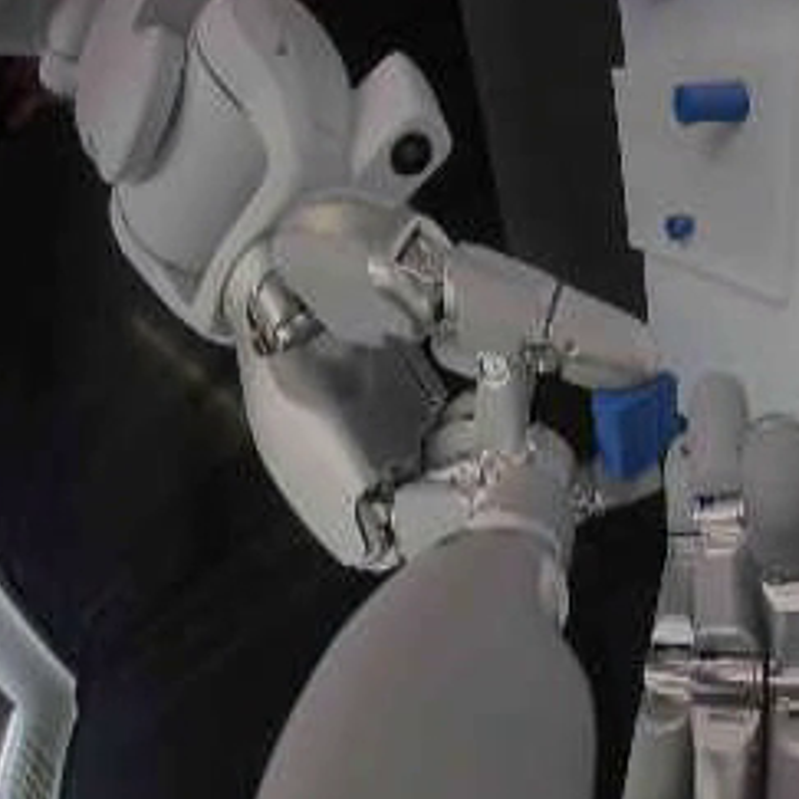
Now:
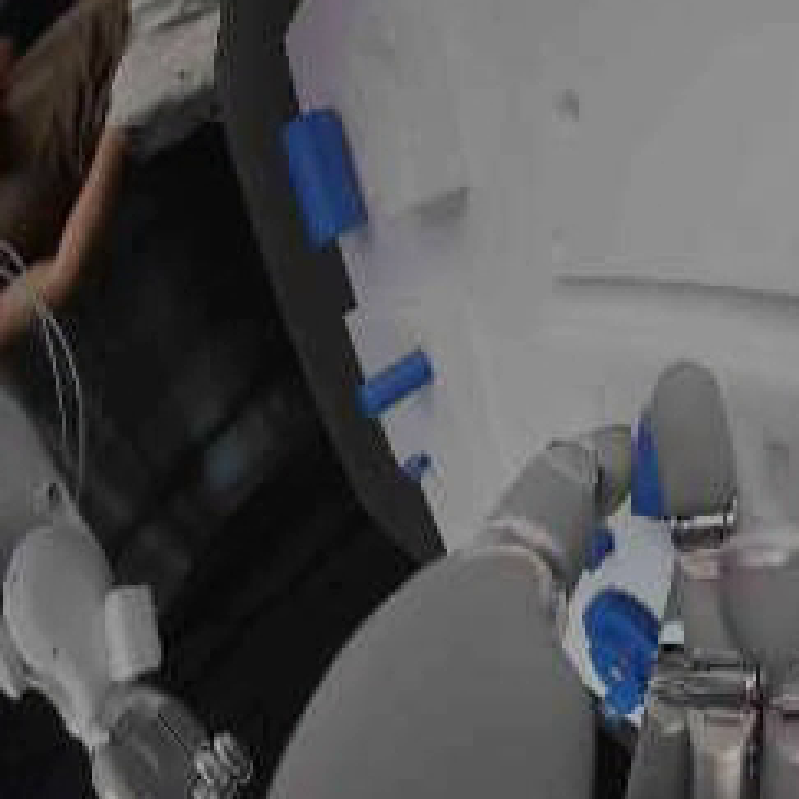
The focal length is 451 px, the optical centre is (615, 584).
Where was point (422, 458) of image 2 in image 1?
[684, 222]
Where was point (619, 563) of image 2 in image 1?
out of view
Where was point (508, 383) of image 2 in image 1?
out of view
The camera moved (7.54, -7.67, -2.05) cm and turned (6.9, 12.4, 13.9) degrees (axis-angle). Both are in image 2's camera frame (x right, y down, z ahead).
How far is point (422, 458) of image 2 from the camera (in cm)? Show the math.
In image 1: (684, 222)
Lens distortion: too large to triangulate
Estimated depth ≈ 26.8 cm
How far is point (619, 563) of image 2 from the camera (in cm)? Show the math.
In image 1: out of view, so can't triangulate
Estimated depth ≈ 20.7 cm
